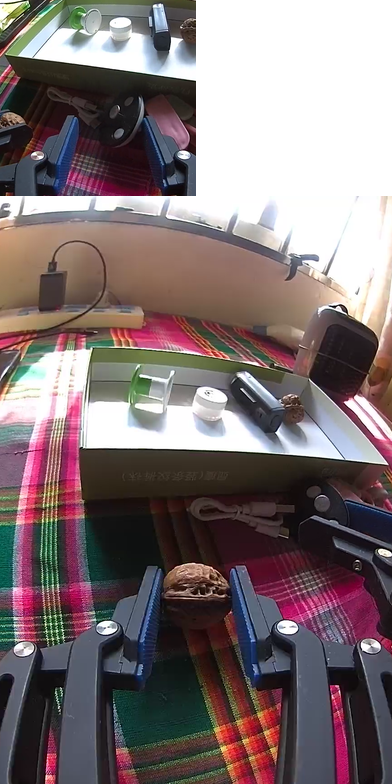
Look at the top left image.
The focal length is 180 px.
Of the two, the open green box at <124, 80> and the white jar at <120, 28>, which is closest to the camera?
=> the open green box
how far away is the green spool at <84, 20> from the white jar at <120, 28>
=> approximately 46 mm
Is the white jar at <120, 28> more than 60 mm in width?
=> no
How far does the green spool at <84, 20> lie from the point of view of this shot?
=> approximately 215 mm
